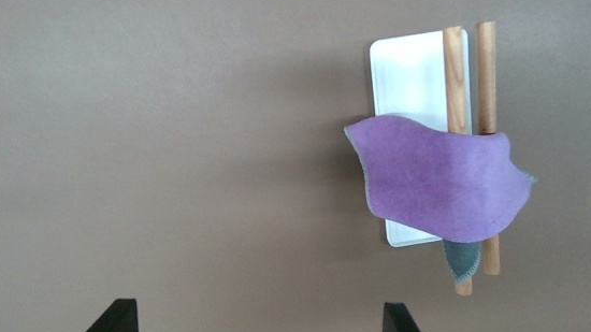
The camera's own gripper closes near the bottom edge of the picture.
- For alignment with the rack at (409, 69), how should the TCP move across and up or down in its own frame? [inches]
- right 5.6 in / up 5.7 in
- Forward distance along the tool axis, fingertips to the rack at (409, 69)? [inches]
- 12.0 in
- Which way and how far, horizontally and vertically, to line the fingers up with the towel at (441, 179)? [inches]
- right 5.6 in / up 1.4 in
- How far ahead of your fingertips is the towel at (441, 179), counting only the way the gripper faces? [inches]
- 7.9 in
